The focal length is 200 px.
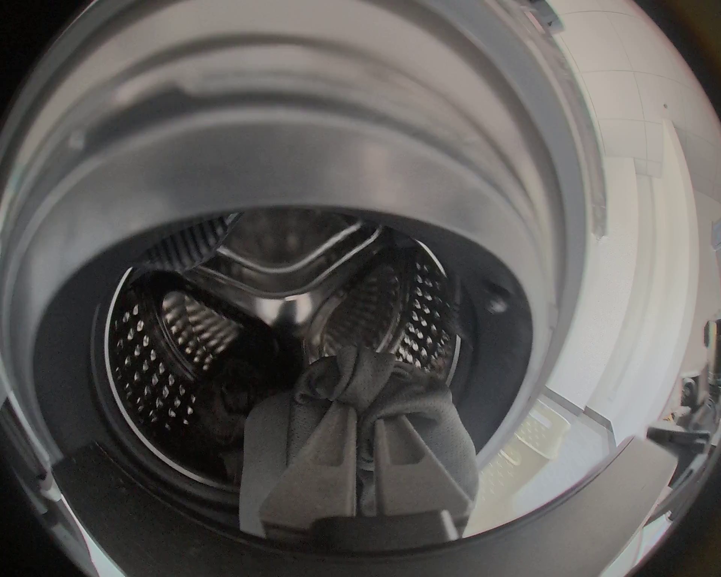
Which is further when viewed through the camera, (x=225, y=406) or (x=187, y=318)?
(x=187, y=318)

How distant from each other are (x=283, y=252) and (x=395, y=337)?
28.7 cm

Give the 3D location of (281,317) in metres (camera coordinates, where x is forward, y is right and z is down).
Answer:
(0.304, -0.127, 0.048)

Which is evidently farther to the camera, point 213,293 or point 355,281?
point 355,281

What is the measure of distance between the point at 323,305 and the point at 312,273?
0.186 ft

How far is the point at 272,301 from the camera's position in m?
0.294

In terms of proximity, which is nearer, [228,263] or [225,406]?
[225,406]

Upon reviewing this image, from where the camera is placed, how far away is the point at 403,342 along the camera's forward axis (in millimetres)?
410

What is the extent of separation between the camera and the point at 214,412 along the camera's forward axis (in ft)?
0.575

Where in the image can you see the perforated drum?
(150, 352)

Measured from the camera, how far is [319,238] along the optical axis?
314mm

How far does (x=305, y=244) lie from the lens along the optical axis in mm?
307

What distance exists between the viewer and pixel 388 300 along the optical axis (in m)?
0.415

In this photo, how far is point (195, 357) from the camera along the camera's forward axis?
0.264 meters

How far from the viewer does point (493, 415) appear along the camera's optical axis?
12.2 centimetres

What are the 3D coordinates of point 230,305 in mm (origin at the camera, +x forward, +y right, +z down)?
(276, -205, 28)

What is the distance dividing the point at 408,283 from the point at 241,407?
35.9 cm

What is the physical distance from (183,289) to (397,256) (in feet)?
1.291
